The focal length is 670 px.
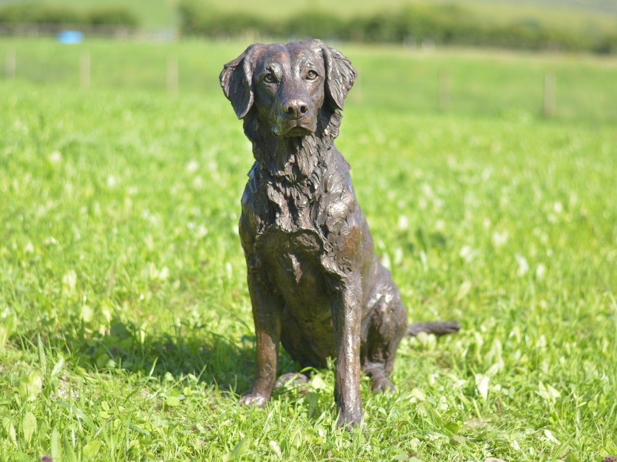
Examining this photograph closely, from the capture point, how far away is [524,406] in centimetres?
392

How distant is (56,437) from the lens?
2.79 m

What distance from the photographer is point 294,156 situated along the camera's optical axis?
3.17 metres

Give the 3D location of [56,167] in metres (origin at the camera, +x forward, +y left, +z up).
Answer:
(7.30, 2.76, 0.69)

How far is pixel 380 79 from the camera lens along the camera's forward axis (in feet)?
108

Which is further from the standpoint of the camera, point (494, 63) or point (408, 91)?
point (494, 63)

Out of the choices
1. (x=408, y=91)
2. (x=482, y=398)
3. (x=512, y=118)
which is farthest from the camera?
(x=408, y=91)

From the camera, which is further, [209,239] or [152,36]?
[152,36]

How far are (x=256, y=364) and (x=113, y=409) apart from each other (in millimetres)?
785

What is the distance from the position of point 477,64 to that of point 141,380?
3540 centimetres

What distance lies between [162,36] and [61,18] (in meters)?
17.1

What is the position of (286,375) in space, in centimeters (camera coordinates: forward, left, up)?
(403, 13, -87)

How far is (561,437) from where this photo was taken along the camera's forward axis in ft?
11.7

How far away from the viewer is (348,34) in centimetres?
6659

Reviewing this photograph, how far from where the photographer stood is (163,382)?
12.4 feet

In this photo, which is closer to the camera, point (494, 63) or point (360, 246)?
point (360, 246)

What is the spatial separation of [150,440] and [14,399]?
0.73 meters

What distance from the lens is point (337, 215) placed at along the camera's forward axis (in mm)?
3277

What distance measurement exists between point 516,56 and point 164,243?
41.3 m

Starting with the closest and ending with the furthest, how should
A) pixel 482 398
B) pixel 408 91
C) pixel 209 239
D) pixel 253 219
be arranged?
pixel 253 219 → pixel 482 398 → pixel 209 239 → pixel 408 91

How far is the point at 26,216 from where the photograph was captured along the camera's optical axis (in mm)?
5759

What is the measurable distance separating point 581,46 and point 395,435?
5750cm

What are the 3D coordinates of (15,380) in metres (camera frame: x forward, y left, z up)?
(3.37, 1.49, -0.76)
